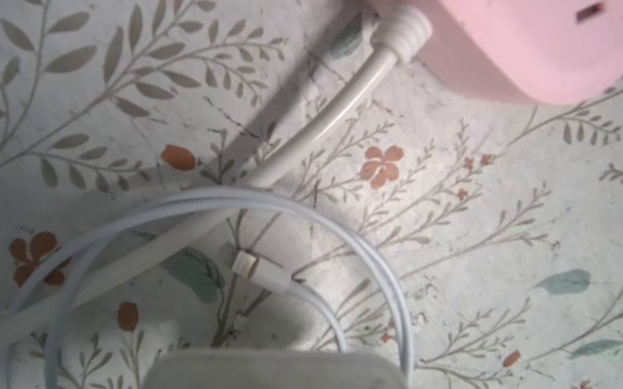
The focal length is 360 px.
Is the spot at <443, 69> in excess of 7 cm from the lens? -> yep
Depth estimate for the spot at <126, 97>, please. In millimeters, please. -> 91 mm
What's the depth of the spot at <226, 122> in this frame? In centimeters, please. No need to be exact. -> 10 cm
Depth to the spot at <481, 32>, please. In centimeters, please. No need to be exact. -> 8 cm
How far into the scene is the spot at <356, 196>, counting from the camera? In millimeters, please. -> 119 mm
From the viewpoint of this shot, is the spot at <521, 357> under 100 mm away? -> nope
